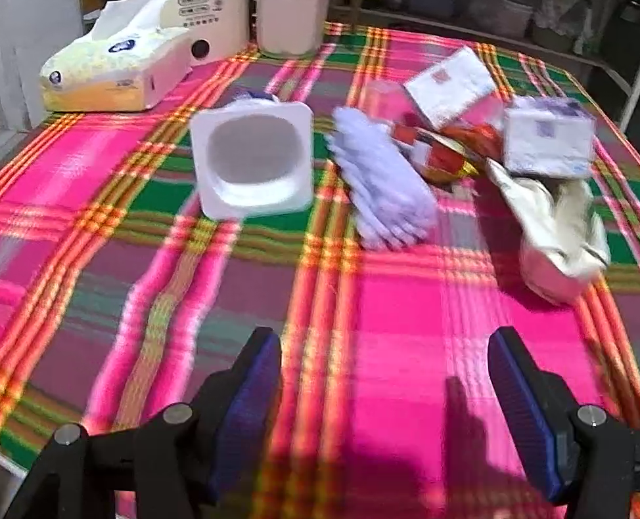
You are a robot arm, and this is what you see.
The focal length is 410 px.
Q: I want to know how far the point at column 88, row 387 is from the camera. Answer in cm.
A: 14.5 centimetres
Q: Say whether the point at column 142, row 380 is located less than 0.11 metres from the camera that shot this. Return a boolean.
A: false
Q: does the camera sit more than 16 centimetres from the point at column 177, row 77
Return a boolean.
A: true
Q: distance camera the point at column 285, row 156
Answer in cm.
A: 21.2 centimetres
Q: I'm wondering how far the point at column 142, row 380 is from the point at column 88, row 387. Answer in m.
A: 0.026 metres
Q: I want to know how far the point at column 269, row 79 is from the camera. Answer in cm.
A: 35.4 centimetres
